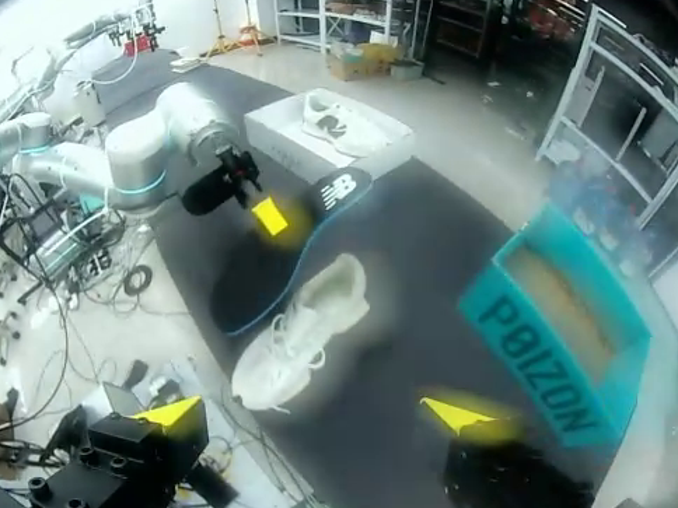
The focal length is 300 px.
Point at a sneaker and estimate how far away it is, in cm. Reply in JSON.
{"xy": [294, 332], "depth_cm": 40.7}
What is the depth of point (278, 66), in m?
3.01
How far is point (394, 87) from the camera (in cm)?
262.4
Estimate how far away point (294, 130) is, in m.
0.80
